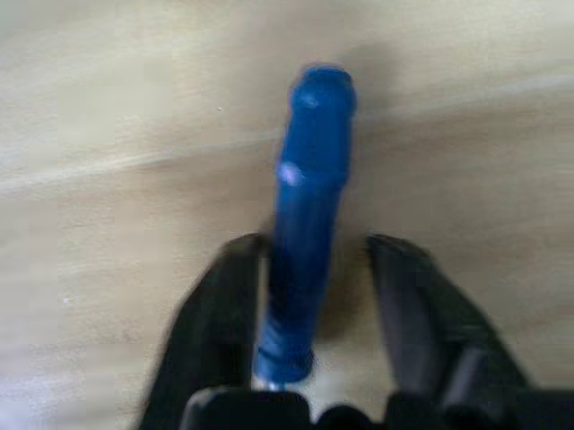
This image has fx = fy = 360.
A straight line from the spot at <82, 288> to the blue-handled screwdriver at <308, 197> would be three inches long.
From the lens, the spot at <82, 288> is about five inches away.
From the viewpoint of this photo, the spot at <319, 194> is four inches away.
Of the spot at <8, 255> and the blue-handled screwdriver at <308, 197>, the one nearer the lens is the blue-handled screwdriver at <308, 197>.
The z-distance from the camera to the spot at <203, 281> is three inches.
Seen from the camera, the spot at <508, 74> lies at a depth of four inches.
The range from the camera to the spot at <189, 256> is five inches.
